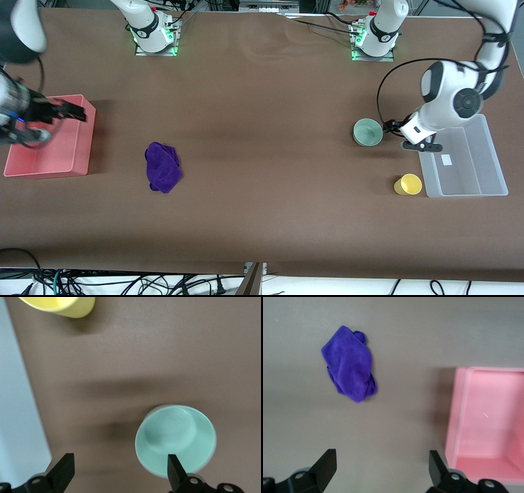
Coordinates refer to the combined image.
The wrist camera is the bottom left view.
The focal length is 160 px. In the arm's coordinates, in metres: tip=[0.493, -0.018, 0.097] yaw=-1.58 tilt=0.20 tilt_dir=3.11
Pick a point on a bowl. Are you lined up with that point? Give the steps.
Bowl: pixel (175, 438)
Going straight down, the gripper lands at: (125, 414)
Error right in the picture ≈ 0.088 m
Error up in the picture ≈ -0.048 m
Picture right, in the arm's axes = (cos(yaw), sin(yaw)) = (cos(-1.58), sin(-1.58)) = (-0.009, -1.000)
Picture up, in the arm's axes = (-sin(yaw), cos(yaw)) = (1.000, -0.009)
Move = error right * picture right + error up * picture up = 0.088 * (-0.009, -1.000) + (-0.048) * (1.000, -0.009) = (-0.049, -0.088) m
New position = tip + move = (0.493, -0.018) + (-0.049, -0.088) = (0.444, -0.106) m
Distance to move = sqrt((-0.049)^2 + (-0.088)^2) = 0.101 m
Lined up (within 0.02 m)? 0.101 >= 0.02, so no
